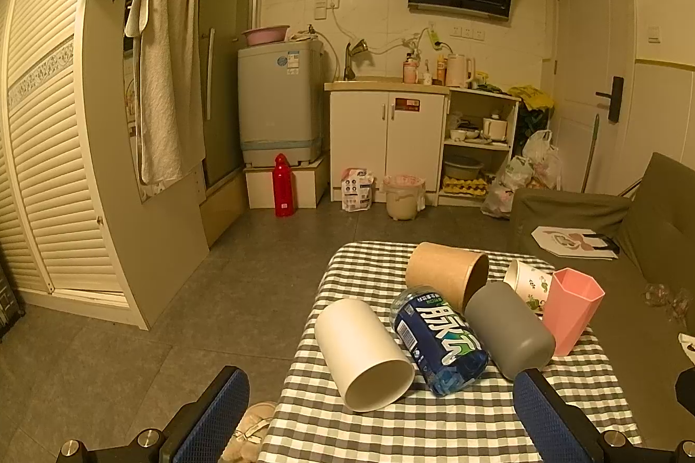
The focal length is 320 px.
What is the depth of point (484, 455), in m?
0.25
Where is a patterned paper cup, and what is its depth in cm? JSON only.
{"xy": [528, 280], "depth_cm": 39.0}
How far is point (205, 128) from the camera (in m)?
1.38
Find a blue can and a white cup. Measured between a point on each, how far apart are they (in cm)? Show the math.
Blue can: pixel (439, 339), depth: about 29.1 cm
White cup: pixel (363, 355), depth: about 26.7 cm
Difference in the image plane: about 6.9 cm
Depth difference = 29.1 - 26.7 = 2.4 cm
Distance = sqrt(difference in the image plane^2 + depth difference^2) = sqrt(6.9^2 + 2.4^2) = 7.3 cm
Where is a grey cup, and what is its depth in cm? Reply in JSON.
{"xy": [508, 331], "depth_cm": 31.2}
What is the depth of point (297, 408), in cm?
28.9
